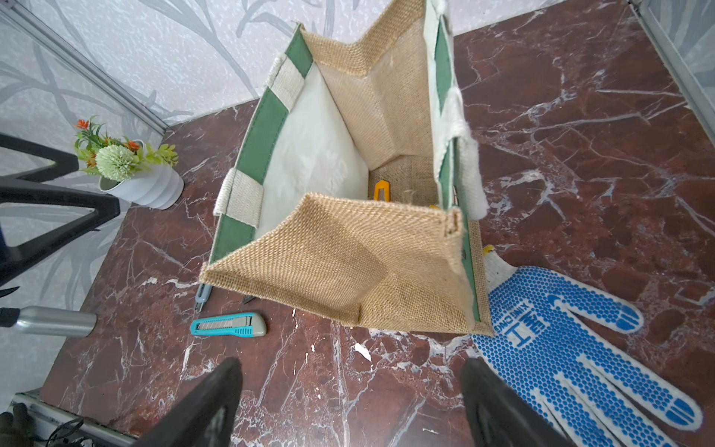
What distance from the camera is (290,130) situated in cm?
25.8

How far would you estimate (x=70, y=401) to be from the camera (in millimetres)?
482

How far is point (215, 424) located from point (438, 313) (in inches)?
10.07

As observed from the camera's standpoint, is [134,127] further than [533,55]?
Yes

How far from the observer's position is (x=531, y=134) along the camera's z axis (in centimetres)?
36.8

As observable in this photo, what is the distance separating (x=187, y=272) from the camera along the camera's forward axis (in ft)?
1.67

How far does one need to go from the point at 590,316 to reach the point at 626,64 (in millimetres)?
349

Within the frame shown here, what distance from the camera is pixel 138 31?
597 millimetres

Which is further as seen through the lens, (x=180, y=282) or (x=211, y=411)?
(x=180, y=282)

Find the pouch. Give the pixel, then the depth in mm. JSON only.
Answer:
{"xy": [348, 263], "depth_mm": 221}

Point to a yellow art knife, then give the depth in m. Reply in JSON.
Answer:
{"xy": [382, 190], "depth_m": 0.406}

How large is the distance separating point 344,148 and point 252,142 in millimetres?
144

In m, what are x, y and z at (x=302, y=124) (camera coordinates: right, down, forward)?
(-0.050, -0.100, 0.270)

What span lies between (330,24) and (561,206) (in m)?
0.54

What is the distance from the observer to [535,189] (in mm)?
335

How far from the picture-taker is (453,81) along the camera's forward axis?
0.14 metres

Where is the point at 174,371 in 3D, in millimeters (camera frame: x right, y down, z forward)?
(-294, 232, 425)

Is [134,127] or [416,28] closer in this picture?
[416,28]

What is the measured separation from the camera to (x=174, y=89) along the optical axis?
0.73 metres

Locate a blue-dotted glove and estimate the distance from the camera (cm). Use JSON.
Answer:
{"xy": [572, 348], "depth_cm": 25.6}
